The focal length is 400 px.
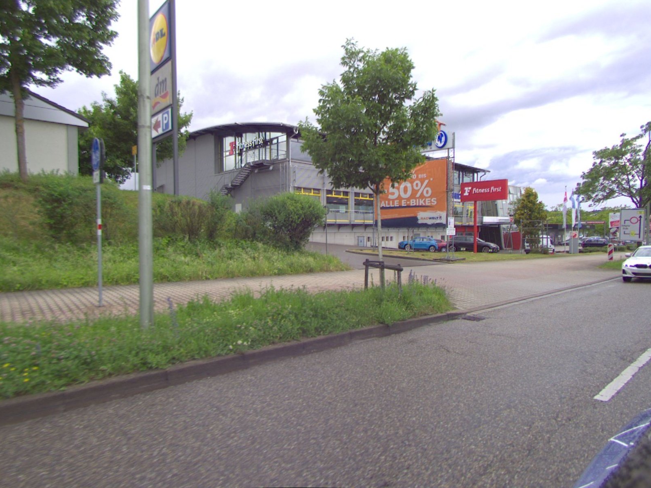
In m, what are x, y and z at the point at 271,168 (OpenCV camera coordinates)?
(-4.79, -6.41, 35.31)

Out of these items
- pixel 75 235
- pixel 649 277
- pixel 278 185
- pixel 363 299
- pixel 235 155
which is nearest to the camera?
pixel 363 299

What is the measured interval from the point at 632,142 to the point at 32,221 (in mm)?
31170

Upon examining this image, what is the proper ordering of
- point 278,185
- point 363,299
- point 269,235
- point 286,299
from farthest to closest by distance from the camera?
1. point 278,185
2. point 269,235
3. point 363,299
4. point 286,299

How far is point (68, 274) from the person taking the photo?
9.65 m

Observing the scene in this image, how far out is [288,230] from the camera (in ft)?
58.9

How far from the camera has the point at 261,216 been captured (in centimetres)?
1692

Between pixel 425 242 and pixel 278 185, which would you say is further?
pixel 425 242

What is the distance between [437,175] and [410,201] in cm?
213

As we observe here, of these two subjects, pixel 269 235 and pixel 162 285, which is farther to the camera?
pixel 269 235

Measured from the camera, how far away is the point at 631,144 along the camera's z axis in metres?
29.0

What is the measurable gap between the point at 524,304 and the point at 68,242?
1279 centimetres

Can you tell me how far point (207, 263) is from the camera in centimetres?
1253

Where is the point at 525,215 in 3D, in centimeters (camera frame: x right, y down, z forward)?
(1741, -242, 3658)

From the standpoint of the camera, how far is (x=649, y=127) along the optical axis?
90.8 feet

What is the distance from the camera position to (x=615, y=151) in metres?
26.0

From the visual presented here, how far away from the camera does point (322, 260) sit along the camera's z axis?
15.5 metres

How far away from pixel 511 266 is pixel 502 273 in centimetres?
342

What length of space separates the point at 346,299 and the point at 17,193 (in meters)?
10.2

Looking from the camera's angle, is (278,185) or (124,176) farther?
(278,185)

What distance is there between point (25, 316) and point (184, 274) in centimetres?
517

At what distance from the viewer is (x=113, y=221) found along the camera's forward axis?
563 inches

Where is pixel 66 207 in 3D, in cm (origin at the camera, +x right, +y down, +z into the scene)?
(-779, -106, 1164)
